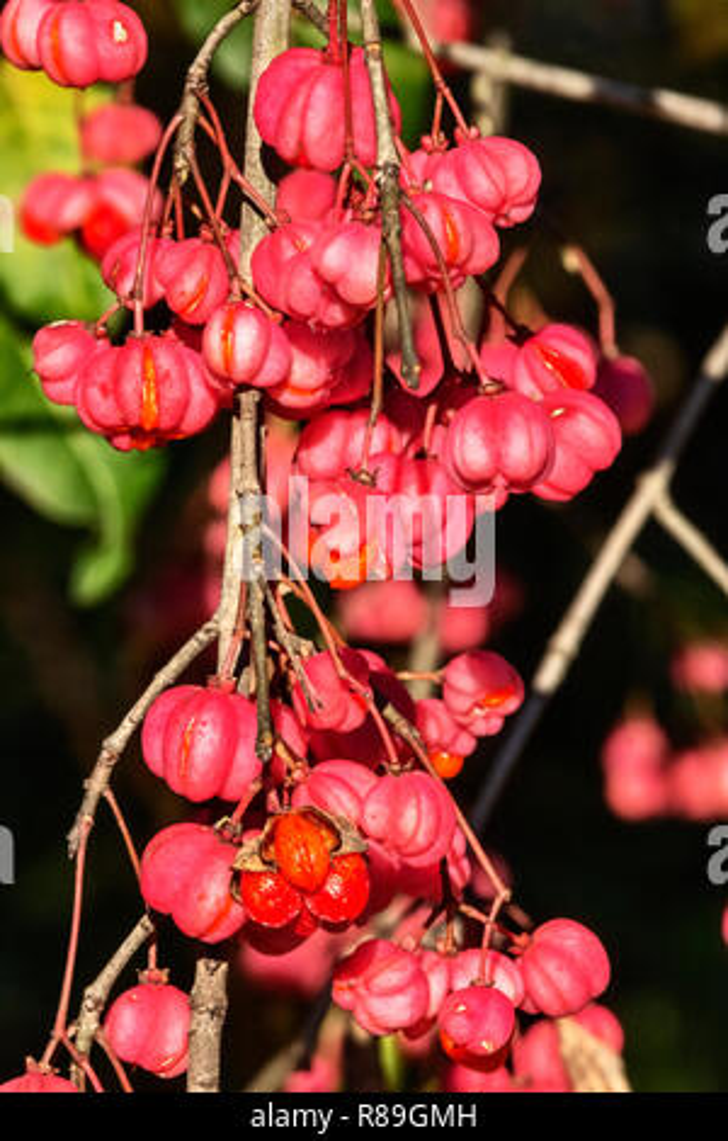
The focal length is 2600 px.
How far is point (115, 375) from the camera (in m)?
0.254
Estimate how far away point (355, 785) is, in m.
0.252
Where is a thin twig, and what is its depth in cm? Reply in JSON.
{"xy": [132, 724], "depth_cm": 25.0}
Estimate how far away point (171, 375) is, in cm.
25.2
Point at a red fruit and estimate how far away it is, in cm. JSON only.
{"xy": [316, 108], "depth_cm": 24.0}
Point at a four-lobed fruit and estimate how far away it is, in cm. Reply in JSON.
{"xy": [192, 880], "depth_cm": 24.5}
